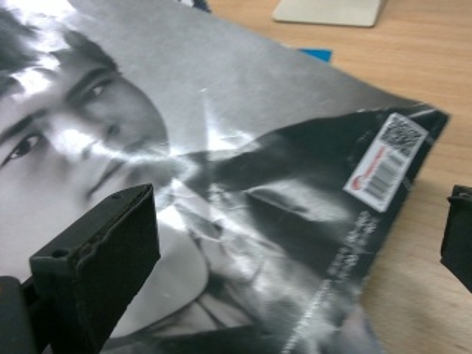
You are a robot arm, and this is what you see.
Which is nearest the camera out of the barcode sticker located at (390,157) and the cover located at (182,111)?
The barcode sticker is closer.
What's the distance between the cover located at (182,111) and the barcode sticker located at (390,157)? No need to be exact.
Straight line: 9 centimeters.
